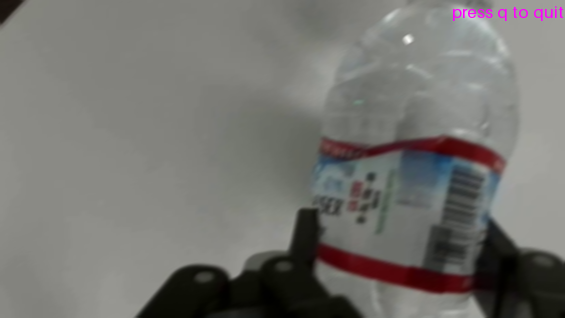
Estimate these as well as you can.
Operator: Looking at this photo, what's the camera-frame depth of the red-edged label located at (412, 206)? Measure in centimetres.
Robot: 13.9 cm
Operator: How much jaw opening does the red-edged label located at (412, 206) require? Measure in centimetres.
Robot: 5.1 cm
